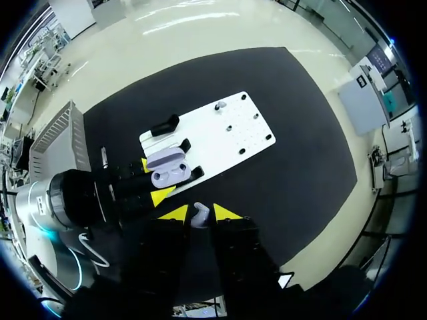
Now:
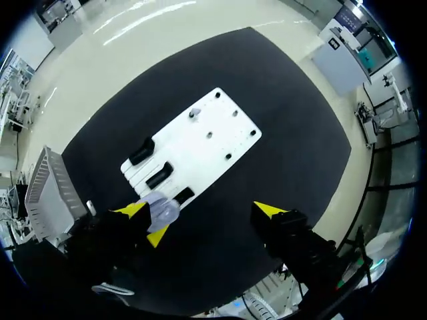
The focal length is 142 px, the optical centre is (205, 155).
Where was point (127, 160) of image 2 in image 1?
[148, 131]
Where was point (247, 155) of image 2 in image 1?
[259, 155]
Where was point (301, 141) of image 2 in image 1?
[310, 157]
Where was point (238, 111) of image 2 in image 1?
[259, 115]
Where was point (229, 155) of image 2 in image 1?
[243, 150]
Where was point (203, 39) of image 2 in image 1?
[240, 48]
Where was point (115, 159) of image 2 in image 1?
[136, 128]
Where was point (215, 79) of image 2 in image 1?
[244, 84]
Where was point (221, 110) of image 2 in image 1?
[244, 110]
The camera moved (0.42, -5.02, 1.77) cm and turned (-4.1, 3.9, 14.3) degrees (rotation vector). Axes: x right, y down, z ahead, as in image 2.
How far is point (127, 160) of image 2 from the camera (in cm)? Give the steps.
Match in image 1: (148, 131)
Lens distortion: too large to triangulate
Estimated depth ≈ 27.8 cm
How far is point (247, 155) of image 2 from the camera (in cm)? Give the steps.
Match in image 1: (259, 155)
Lens distortion: small
Corrected for the turn = (259, 155) rotated by (4.1, -3.9, -14.3) degrees = (246, 133)
Parallax in y = 133 − 155 = -22 px
Pixels from centre = 133 − 155 = -22 px
Depth = (focal length × move down − pixels from centre × move ahead) ÷ parallax = (142 × (-5.02) − (-22) × 1.77) ÷ (-22) = (-712.84 − (-38.94)) ÷ (-22) = -673.9 ÷ (-22) = 30.6 cm
